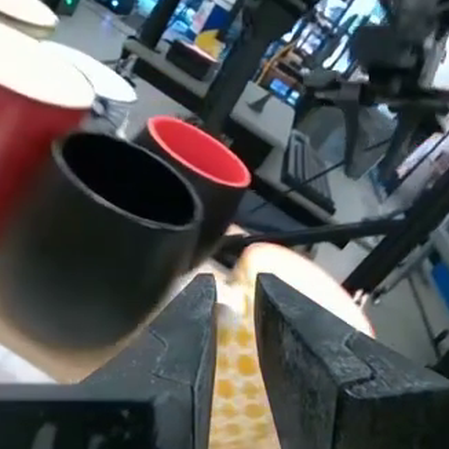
Question: Moving your eyes upward from the bottom of the picture, which do you hit first: the yellow-dotted mug at (240, 405) or the black mug at (97, 245)?
Answer: The yellow-dotted mug

Question: Suppose this picture is shown in a mirrored, selfie-style preview. Does the yellow-dotted mug at (240, 405) appear on the left or right side of the black mug at (97, 245)?
Answer: Left

Question: Which way in the image should the black mug at (97, 245) be dragged so it ends up nearer the yellow-dotted mug at (240, 405), left or right?
Answer: Right

Question: If the image is read out row by row starting from the top, is the yellow-dotted mug at (240, 405) reached before the black mug at (97, 245)?
Answer: No

